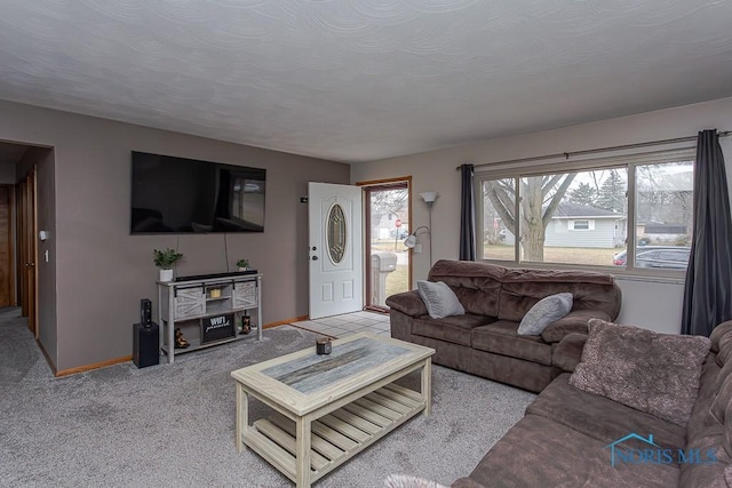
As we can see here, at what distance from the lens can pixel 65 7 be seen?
1.80 m

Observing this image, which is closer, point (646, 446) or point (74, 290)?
point (646, 446)

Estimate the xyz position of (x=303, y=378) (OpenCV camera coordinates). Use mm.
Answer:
(-353, 765, 2123)

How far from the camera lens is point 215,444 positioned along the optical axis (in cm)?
228

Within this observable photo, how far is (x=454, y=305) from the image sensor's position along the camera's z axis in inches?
148

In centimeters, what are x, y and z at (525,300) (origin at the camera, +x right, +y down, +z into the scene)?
(151, 53, 354)

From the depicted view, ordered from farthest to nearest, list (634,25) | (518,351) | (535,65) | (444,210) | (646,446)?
(444,210) > (518,351) > (535,65) > (634,25) > (646,446)

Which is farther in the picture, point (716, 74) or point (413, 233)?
point (413, 233)

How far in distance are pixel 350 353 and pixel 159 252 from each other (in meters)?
2.60

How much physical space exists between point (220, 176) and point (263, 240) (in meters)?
0.98

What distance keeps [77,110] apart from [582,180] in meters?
4.92

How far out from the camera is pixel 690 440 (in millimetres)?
1479

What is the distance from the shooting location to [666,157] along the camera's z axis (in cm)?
338

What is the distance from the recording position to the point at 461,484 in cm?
126

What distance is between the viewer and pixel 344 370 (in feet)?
7.38

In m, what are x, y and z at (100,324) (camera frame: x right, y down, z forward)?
(-2.56, 0.77, 3.60)

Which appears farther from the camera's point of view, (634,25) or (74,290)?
(74,290)

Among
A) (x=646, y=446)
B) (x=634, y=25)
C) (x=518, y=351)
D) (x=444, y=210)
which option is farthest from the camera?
(x=444, y=210)

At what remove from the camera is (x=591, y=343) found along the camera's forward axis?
2.14m

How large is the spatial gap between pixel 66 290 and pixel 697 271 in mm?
5467

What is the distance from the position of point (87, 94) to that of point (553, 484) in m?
3.82

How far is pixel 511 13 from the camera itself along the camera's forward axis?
1.87m

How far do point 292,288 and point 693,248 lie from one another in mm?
4408
